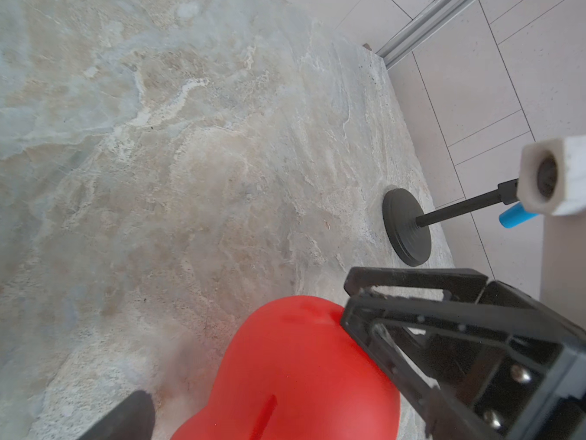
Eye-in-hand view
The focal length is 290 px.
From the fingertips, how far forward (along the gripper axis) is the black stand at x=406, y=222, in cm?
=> It's 31.6 centimeters.
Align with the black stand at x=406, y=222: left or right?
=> Easy: right.
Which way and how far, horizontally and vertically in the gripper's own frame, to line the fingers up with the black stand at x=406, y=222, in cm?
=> It's 16.3 centimeters to the right and 8.9 centimeters down.
